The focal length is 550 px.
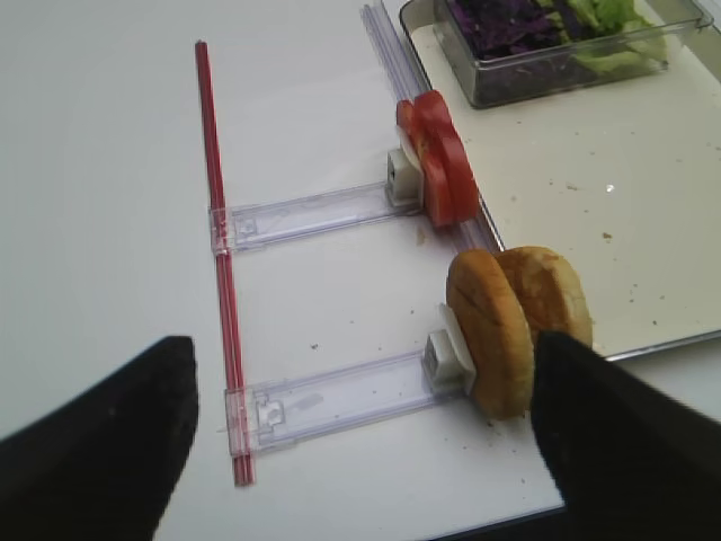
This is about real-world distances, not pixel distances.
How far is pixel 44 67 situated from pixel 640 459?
1.916ft

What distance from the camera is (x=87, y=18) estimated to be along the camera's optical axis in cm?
55.5

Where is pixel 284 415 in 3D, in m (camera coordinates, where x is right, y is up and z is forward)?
(-0.046, -0.101, 0.327)

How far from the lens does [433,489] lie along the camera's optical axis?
0.992ft

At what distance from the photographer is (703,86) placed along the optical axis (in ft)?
1.517

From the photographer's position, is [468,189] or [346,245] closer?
[468,189]

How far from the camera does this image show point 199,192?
425mm

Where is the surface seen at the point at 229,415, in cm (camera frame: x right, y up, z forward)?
(-7.9, -10.2, 32.8)

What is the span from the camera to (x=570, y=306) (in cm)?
26.8

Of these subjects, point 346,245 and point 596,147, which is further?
point 596,147

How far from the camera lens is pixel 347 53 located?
0.509 m

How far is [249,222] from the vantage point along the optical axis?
406 millimetres

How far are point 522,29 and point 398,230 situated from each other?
0.218 metres

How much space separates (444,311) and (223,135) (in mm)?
257

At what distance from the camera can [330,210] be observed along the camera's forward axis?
409mm

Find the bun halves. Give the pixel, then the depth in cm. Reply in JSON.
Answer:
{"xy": [514, 327], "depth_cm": 25.4}

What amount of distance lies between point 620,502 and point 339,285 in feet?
0.966

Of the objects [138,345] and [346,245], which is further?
[346,245]
